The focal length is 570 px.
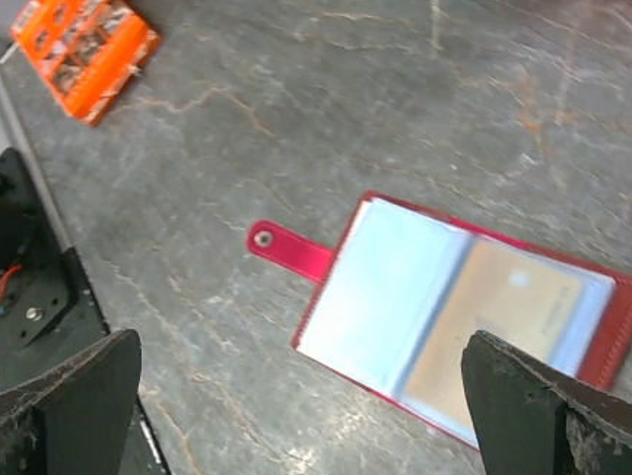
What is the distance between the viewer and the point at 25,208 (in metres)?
0.486

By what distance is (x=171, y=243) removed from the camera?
41.2 cm

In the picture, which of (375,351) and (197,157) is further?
(197,157)

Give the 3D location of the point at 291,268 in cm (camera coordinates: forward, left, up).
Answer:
(34.4, 1.5, -1.9)

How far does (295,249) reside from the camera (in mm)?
343

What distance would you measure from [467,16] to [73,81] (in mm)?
328

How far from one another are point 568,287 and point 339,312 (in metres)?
0.118

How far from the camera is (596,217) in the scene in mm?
282

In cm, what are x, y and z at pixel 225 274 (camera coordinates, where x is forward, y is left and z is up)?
(38.0, 6.0, -2.5)

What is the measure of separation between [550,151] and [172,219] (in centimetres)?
25.7

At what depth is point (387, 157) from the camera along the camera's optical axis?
0.349m

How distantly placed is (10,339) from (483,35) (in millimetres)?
416

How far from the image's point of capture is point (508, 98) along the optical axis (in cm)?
32.4

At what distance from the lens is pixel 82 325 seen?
0.427m

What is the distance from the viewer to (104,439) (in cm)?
11.9

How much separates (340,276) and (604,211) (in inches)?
5.48

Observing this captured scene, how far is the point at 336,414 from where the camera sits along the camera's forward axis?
0.312 m

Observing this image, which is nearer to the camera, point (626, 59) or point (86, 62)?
point (626, 59)

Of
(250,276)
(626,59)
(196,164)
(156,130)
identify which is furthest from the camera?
(156,130)

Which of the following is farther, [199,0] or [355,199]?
[199,0]

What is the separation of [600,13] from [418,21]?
0.105 meters

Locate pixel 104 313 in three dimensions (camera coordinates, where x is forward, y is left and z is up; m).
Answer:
(0.422, 0.158, -0.057)

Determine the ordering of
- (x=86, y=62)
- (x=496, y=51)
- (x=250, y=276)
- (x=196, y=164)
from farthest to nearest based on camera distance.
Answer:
(x=86, y=62)
(x=196, y=164)
(x=250, y=276)
(x=496, y=51)
